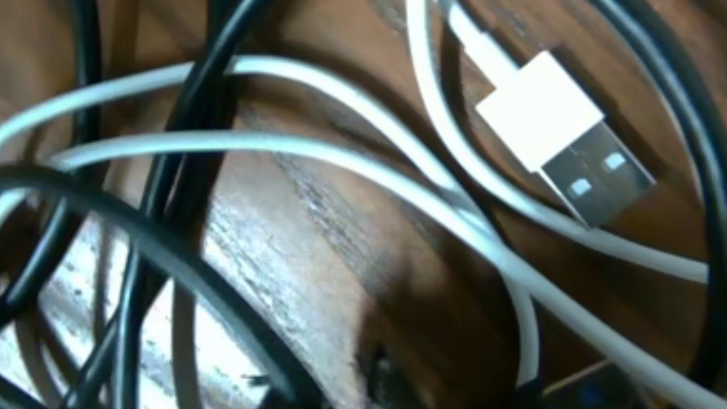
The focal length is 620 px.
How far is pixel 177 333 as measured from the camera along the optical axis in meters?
0.12

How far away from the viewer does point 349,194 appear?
107 mm

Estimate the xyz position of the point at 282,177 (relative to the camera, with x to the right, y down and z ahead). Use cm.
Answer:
(-1.4, -0.5, 10.8)

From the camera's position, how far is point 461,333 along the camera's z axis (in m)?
0.11

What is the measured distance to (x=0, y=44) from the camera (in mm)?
113

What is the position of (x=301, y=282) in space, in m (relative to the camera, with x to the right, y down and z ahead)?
(-0.011, 0.014, 0.111)

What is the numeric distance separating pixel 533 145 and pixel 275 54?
0.04 meters

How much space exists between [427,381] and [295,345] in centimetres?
2.4

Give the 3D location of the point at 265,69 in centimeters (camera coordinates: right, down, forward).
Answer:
(-1.7, -2.3, 10.2)

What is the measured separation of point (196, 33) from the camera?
0.350 feet

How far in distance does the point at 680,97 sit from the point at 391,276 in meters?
0.05

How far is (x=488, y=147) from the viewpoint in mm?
102

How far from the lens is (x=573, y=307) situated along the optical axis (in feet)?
0.32

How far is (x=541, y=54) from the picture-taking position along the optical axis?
9.6cm

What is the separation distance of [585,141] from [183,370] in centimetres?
8.2

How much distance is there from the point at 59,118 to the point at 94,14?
0.070ft

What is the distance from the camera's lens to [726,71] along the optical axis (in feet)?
0.31

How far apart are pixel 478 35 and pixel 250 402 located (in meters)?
0.08
